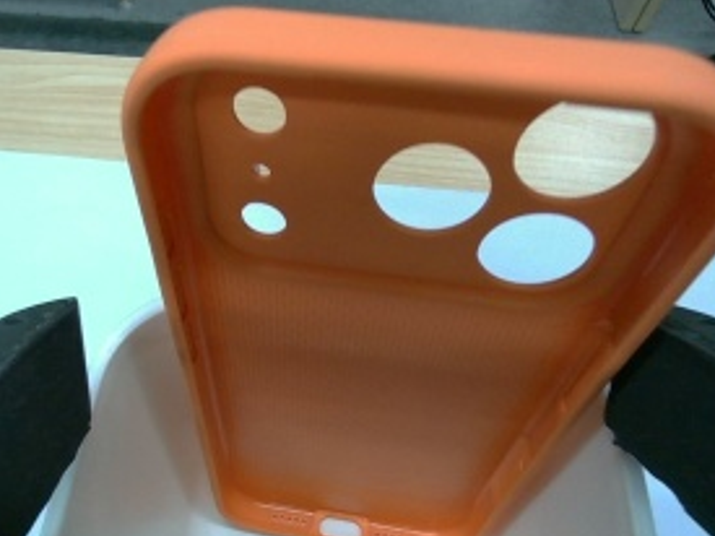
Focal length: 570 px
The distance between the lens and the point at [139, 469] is 11 cm.
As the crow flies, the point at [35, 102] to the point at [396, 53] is 31 cm.
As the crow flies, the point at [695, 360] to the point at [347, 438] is 6 cm.
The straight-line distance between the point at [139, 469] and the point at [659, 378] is 9 cm.
